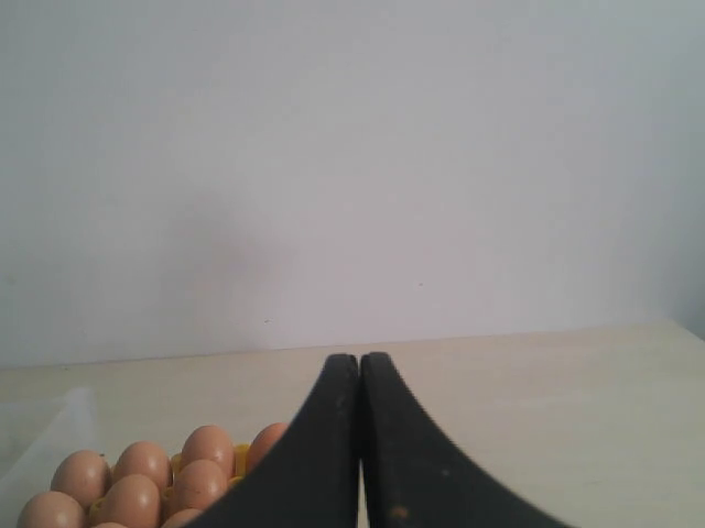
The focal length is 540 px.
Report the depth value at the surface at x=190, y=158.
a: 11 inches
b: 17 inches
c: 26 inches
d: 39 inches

c

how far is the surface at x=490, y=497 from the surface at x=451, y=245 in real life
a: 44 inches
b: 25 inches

b

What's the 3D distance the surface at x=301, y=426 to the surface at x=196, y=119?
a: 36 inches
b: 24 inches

b

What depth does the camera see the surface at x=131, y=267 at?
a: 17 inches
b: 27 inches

b

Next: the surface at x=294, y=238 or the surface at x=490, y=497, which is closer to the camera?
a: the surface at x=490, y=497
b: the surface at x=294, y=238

a

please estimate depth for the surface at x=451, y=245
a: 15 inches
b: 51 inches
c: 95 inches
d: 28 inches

d

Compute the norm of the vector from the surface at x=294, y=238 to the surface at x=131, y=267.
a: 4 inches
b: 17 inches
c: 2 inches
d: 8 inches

d

